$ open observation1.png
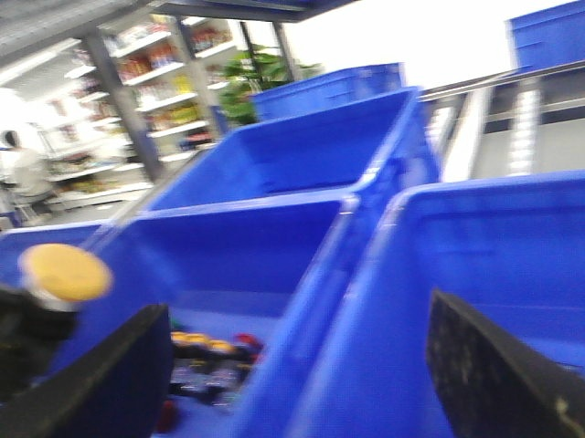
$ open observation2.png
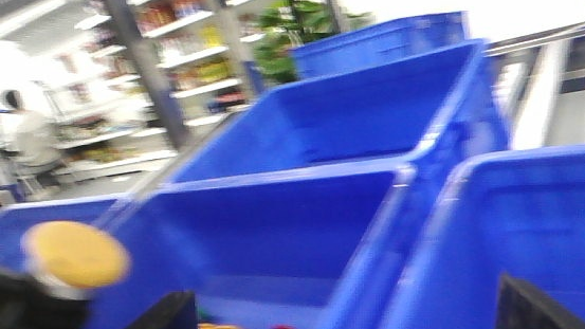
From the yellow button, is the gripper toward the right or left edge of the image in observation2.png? Right
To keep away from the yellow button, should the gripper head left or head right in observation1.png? Right
